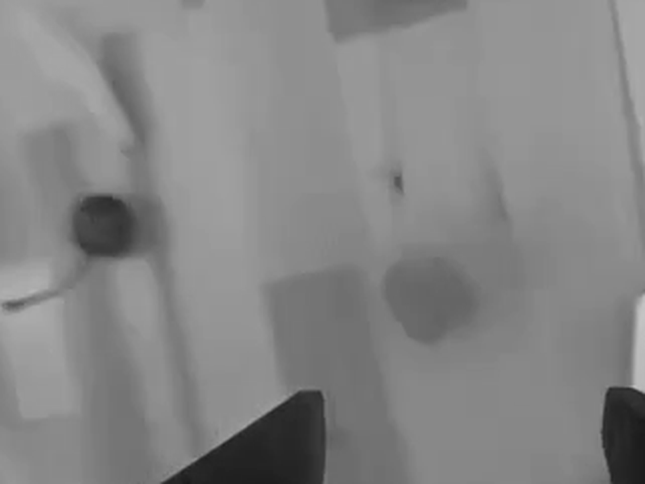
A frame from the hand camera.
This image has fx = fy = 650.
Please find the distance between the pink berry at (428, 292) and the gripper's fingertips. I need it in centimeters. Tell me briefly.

The straight-line distance between the gripper tips and the pink berry at (428, 292) is 11 centimeters.

